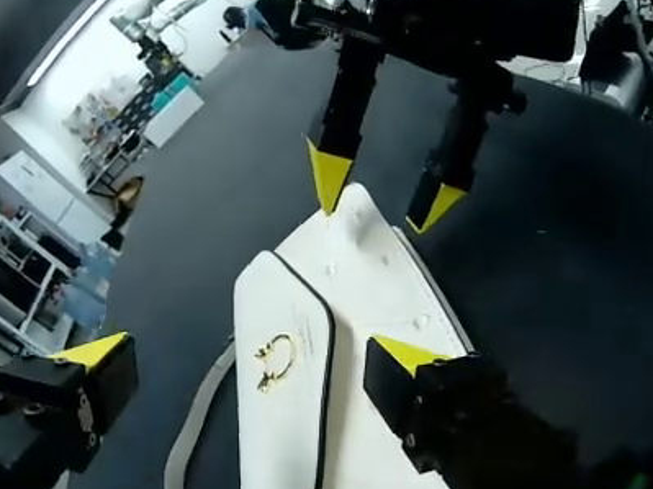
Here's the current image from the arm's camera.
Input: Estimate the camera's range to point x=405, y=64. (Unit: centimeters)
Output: 44.4
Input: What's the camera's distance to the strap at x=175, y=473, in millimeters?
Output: 227
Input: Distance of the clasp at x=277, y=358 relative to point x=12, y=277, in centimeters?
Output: 415.2
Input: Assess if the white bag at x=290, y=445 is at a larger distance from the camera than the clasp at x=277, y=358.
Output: nope
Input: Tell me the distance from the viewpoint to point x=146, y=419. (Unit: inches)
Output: 11.7
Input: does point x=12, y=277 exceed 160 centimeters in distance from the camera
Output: yep
